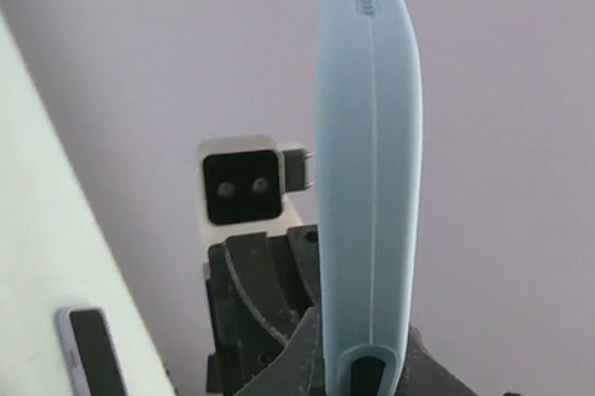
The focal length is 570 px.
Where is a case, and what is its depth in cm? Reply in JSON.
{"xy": [363, 145], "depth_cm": 7.2}
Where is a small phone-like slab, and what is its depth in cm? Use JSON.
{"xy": [100, 363], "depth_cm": 62.1}
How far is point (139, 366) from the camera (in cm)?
72.0
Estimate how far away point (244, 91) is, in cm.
76.1
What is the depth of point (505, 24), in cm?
74.0
